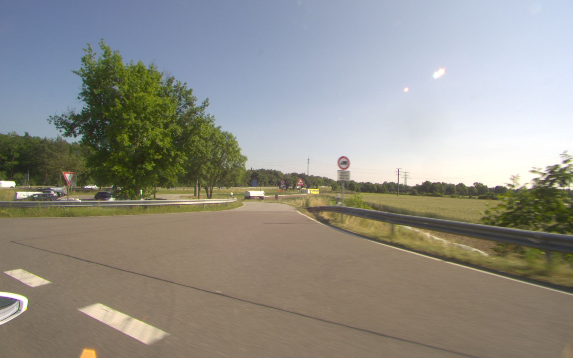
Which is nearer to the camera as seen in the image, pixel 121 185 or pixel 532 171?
pixel 532 171

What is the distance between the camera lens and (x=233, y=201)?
92.1ft

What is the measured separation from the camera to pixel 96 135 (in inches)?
768

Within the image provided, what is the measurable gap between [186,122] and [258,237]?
15.2m

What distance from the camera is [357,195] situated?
856 inches

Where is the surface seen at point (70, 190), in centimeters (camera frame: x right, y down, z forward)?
(-5344, 147, 7247)

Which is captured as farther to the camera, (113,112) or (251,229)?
(113,112)

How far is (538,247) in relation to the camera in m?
5.24

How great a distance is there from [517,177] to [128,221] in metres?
15.5

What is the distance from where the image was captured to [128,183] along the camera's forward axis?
1947cm

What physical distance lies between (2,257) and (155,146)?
50.8ft

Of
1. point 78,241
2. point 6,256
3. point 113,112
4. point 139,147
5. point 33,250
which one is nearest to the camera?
point 6,256

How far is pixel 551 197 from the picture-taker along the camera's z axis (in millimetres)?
9462

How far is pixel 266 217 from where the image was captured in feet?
48.9

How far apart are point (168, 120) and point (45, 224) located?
10156mm

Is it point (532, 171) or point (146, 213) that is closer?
point (532, 171)

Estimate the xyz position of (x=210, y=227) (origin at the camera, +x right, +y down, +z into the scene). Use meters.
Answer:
(-2.81, 1.52, 10.75)

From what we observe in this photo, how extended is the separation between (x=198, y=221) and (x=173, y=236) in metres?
4.13

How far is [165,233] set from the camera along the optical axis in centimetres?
937

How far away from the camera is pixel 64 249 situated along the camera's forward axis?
6.90 metres

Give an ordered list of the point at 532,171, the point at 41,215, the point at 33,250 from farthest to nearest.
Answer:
the point at 41,215 > the point at 532,171 > the point at 33,250

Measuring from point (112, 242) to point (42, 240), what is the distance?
2.29m

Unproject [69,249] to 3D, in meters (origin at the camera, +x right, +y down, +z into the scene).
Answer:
(-5.08, 1.47, 6.86)
